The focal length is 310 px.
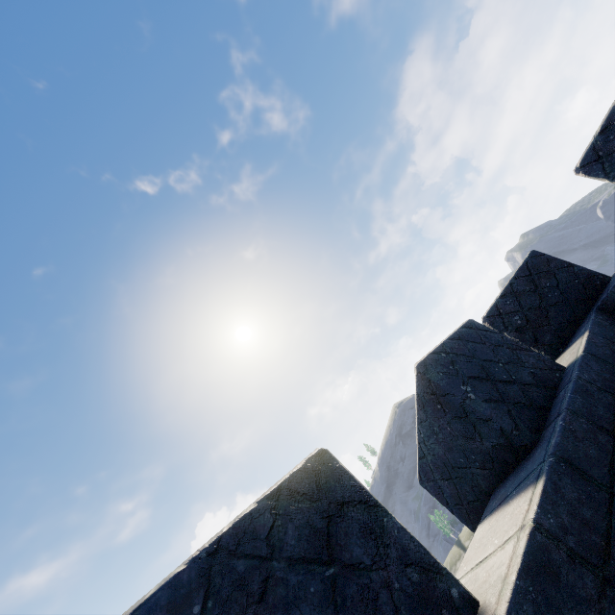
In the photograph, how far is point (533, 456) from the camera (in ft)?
6.77

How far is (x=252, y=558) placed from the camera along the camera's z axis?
135cm

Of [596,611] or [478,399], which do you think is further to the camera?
[478,399]

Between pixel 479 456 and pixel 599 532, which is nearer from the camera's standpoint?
pixel 599 532

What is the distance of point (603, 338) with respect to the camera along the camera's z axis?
307 centimetres

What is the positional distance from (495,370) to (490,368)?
4 cm

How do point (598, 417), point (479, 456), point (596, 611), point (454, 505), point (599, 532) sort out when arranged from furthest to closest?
1. point (454, 505)
2. point (479, 456)
3. point (598, 417)
4. point (599, 532)
5. point (596, 611)

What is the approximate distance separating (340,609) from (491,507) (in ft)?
5.10

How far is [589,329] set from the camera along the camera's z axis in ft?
10.6

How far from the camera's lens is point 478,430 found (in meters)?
2.44

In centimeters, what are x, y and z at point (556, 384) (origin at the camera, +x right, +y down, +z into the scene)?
(224, 70, 277)

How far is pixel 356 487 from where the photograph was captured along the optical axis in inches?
66.6

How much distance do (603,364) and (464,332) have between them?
3.62 ft

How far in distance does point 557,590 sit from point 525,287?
13.3 ft

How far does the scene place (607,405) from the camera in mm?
2209

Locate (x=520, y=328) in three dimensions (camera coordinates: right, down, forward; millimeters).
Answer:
(2909, 282, 4203)

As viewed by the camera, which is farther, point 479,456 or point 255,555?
point 479,456

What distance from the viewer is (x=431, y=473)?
289 centimetres

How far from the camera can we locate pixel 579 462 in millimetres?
1741

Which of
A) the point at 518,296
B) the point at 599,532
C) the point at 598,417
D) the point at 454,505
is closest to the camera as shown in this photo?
the point at 599,532

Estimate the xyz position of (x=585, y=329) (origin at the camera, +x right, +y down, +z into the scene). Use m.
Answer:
(3.09, 0.24, 3.41)

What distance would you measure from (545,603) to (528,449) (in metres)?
1.26

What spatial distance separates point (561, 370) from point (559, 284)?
1.86 m
